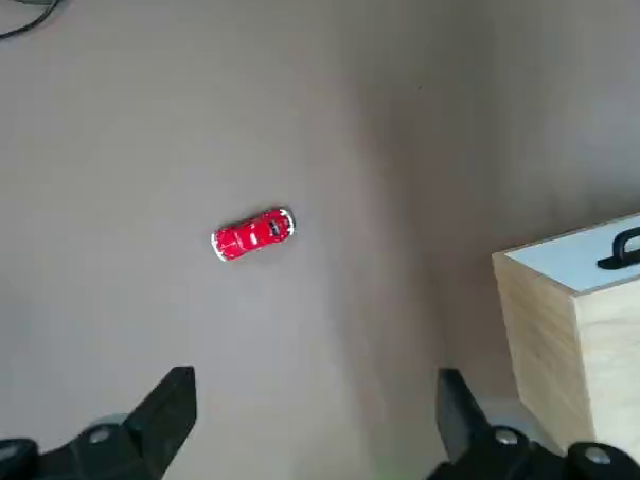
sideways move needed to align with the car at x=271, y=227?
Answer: 0.096 metres to the left
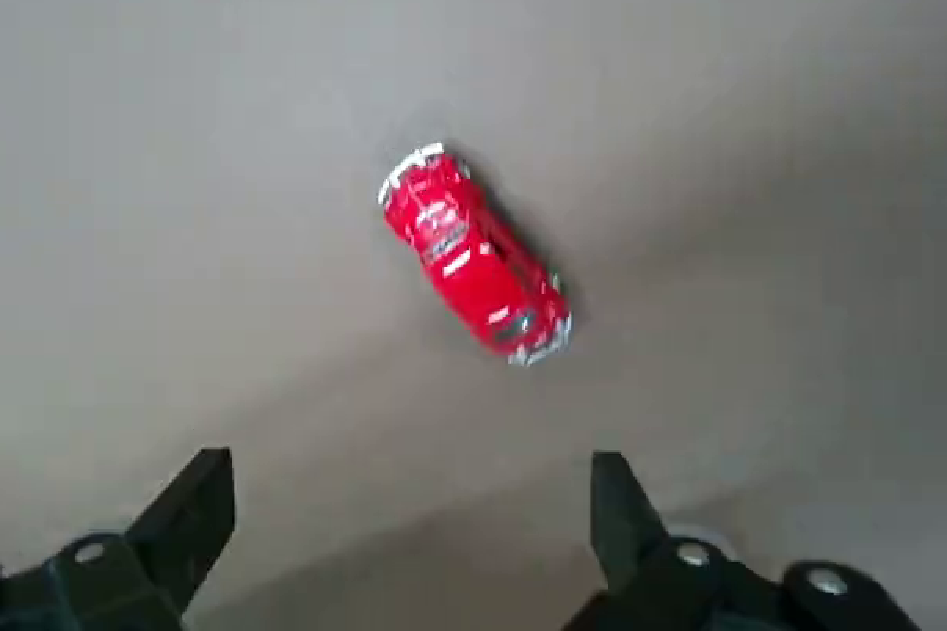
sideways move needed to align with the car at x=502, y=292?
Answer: 0.032 metres to the right
